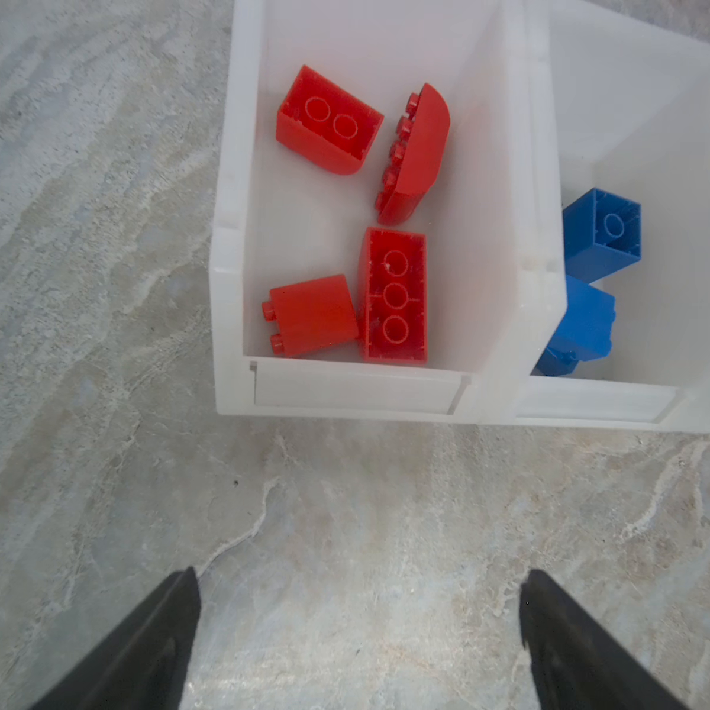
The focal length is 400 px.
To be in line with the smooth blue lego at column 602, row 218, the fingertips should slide 13.0cm right.
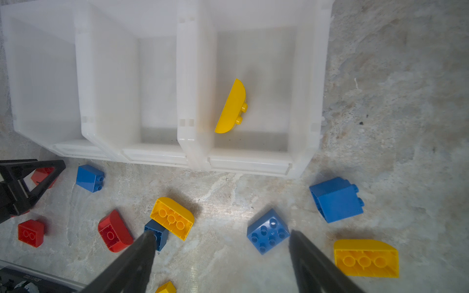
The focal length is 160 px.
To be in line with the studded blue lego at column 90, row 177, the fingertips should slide 22.9cm left.
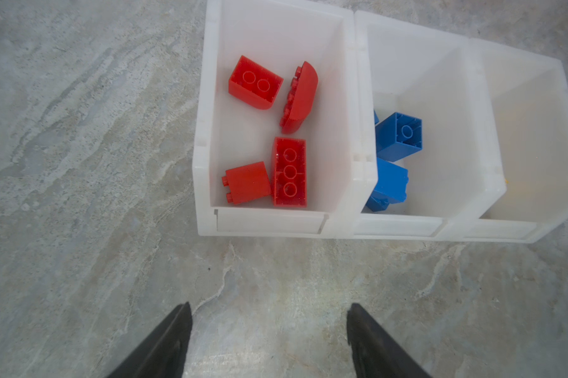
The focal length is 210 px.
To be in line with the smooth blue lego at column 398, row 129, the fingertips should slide 13.1cm right.
